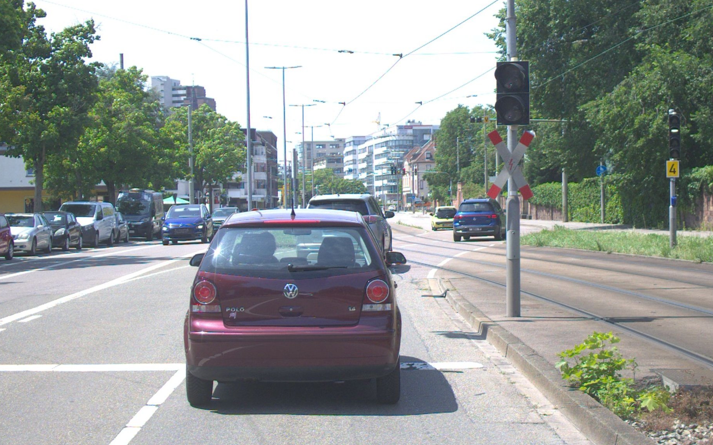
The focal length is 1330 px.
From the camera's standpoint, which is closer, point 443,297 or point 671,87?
point 443,297

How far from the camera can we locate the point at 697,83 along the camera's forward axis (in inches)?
2230

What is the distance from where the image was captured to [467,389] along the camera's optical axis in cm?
1104

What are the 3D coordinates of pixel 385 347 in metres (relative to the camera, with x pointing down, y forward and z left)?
(0.85, 9.17, -0.20)

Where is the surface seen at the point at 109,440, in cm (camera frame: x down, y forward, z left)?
(140, 862, 159)

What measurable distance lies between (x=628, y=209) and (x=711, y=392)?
59.6 metres

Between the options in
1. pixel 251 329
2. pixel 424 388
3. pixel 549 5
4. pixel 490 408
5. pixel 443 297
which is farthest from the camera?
pixel 549 5

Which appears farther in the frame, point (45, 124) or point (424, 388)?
point (45, 124)

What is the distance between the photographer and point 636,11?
57142 mm

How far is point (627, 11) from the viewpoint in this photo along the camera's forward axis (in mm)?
57070

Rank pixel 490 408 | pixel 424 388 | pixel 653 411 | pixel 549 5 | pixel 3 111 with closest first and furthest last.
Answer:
pixel 653 411 → pixel 490 408 → pixel 424 388 → pixel 3 111 → pixel 549 5

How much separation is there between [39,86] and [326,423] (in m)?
50.7

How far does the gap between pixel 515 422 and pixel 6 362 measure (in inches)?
225

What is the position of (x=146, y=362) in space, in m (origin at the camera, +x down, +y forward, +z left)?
(1.35, 12.87, 2.03)

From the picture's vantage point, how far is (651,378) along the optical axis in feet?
33.9

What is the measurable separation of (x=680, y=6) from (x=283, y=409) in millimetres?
48932

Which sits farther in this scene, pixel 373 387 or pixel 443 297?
pixel 443 297

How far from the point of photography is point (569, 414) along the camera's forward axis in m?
9.72

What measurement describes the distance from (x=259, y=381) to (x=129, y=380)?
2.75 meters

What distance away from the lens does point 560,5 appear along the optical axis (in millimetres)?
59406

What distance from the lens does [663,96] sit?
54.1m

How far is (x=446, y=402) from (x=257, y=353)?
2100 millimetres

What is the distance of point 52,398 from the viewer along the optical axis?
415 inches
